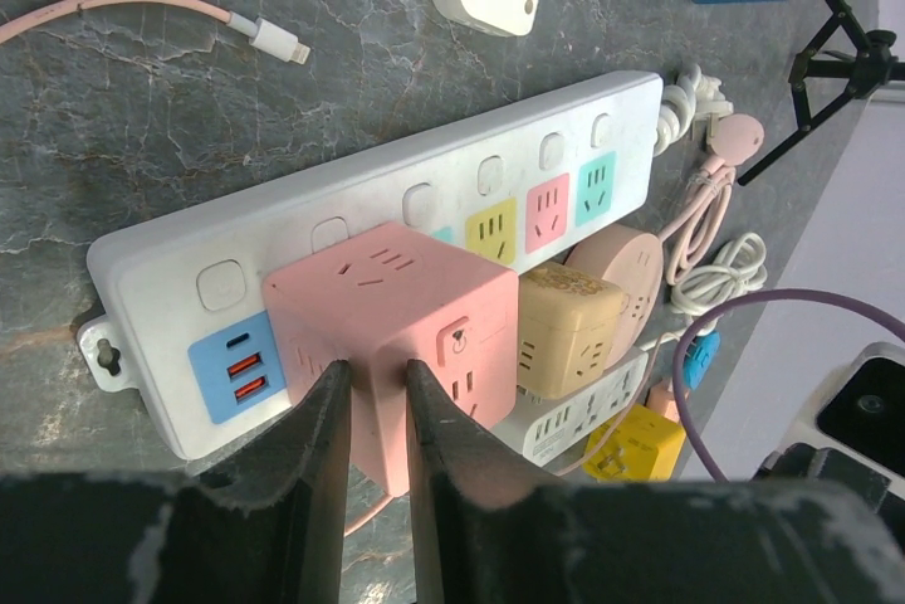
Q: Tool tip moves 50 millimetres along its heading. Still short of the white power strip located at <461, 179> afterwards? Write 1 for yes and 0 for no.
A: 1
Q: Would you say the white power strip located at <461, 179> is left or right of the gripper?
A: Right
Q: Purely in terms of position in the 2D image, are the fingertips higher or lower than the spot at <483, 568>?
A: Higher
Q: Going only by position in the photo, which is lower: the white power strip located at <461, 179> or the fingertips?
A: The fingertips
